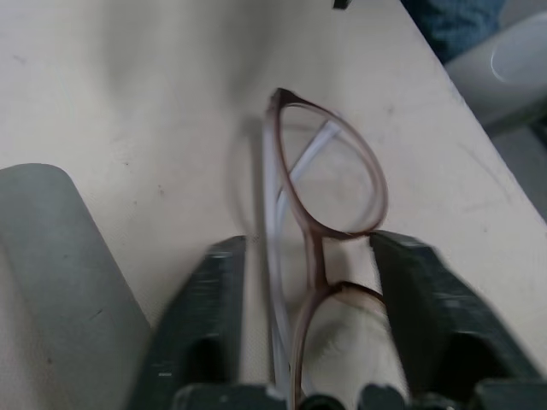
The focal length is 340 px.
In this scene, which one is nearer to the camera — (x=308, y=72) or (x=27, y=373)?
(x=27, y=373)

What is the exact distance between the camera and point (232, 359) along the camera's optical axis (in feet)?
0.240

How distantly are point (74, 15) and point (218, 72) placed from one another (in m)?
0.080

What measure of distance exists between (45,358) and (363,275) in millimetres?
103

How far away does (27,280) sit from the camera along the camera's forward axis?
9.5 cm

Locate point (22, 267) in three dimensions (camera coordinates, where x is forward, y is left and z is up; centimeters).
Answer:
(9.6, 7.3, -1.8)

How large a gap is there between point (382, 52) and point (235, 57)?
7.0cm

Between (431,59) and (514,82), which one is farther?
(514,82)

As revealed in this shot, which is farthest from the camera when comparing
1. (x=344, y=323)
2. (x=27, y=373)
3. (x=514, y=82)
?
(x=514, y=82)

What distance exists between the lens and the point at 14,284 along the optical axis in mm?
97

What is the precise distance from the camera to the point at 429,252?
85 mm

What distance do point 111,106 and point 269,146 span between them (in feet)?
0.236

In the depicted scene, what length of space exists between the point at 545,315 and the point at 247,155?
0.129 m

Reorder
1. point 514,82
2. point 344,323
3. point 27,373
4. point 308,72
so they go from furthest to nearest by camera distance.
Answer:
point 514,82
point 308,72
point 344,323
point 27,373

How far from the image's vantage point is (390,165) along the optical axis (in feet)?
0.461

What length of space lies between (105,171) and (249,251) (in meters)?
0.068

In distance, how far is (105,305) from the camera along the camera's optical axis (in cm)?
9.7

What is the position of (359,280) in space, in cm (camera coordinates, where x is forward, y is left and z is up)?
(12.4, -3.2, -2.7)

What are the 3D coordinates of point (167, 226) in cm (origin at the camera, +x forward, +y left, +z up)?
(12.9, 4.1, -0.7)

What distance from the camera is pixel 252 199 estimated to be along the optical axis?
0.437ft

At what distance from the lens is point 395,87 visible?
0.153 meters

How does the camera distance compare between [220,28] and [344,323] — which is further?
[220,28]

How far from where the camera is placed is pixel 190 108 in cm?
14.6
